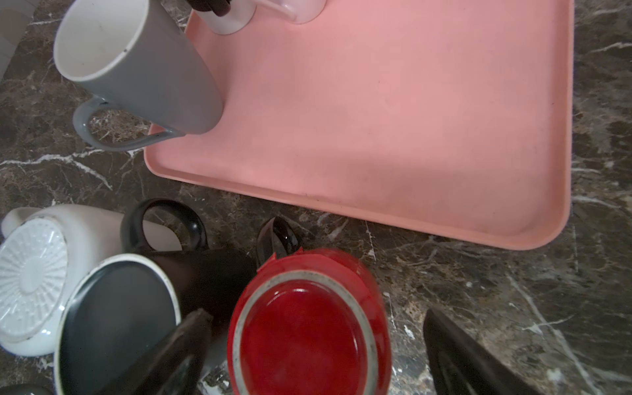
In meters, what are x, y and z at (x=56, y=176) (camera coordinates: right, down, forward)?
(-0.332, -0.023, 0.283)

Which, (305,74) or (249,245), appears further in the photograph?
(305,74)

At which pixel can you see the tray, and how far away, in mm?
(376, 119), 205 mm

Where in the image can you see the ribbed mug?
(34, 274)

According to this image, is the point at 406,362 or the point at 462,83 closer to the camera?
the point at 406,362

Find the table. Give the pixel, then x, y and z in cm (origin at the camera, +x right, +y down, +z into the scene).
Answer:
(478, 291), at (12.2, 6.6, 16.5)

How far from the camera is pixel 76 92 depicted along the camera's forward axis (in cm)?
31.0

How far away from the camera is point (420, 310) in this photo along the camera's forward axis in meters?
0.170

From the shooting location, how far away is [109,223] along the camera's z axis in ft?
0.529

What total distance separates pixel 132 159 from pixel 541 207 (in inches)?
15.78

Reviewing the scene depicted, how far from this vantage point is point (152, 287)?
0.114 metres

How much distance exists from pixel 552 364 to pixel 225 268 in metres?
0.231

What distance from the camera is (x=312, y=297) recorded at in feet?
0.345

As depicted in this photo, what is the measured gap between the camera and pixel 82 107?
0.157 m

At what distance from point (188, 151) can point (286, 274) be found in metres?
0.200

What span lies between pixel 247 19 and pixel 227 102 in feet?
0.326

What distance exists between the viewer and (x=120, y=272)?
0.120 m

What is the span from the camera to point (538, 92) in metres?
0.180

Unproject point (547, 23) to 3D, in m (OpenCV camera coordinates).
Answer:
(0.200, -0.138, 0.189)

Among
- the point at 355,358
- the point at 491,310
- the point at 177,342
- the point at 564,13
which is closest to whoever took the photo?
the point at 177,342
